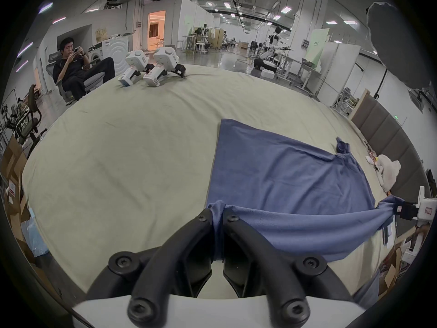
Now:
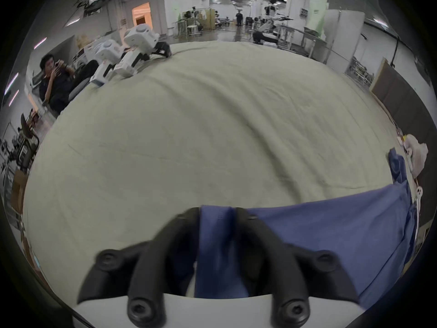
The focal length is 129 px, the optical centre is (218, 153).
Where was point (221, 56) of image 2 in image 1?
[223, 85]
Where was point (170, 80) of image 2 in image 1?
[187, 98]
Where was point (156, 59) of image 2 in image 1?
[173, 76]
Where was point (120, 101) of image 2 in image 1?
[149, 104]
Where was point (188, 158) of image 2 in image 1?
[202, 144]
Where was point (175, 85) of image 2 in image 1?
[191, 103]
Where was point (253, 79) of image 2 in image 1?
[242, 107]
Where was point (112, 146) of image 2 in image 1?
[150, 132]
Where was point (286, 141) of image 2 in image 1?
[255, 144]
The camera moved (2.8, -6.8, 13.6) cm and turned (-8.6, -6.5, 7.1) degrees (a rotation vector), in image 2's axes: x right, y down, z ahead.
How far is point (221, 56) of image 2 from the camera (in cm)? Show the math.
Same point in image 1: (223, 85)
Lens distortion: too large to triangulate
Depth ≈ 38.4 cm
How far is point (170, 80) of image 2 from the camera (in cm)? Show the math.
Same point in image 1: (187, 98)
Lens distortion: too large to triangulate
Depth ≈ 27.5 cm
